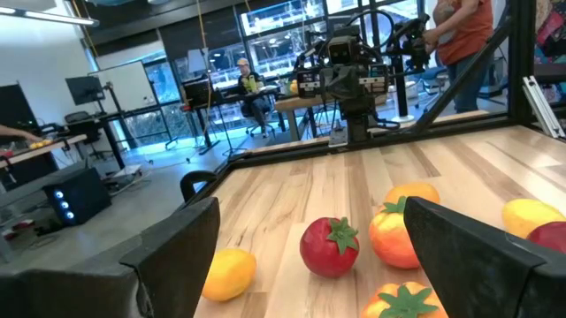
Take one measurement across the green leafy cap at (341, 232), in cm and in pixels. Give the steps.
True size ≈ 4.1 cm
Edge pixels: (341, 218), (343, 253)
Size in the image = √((343 − 341)² + (253 − 218)²) = 35 px
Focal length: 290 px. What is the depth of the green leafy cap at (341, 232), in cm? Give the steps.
Distance from the camera = focal length × true size ÷ size in the image = 290 × 4.1 ÷ 35 = 34.0 cm
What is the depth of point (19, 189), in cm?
288.3
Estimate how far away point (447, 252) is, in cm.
8.2
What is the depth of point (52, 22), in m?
3.99
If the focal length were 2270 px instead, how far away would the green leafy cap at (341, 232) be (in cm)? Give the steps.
Distance from the camera = focal length × true size ÷ size in the image = 2270 × 4.1 ÷ 35 = 265.9 cm
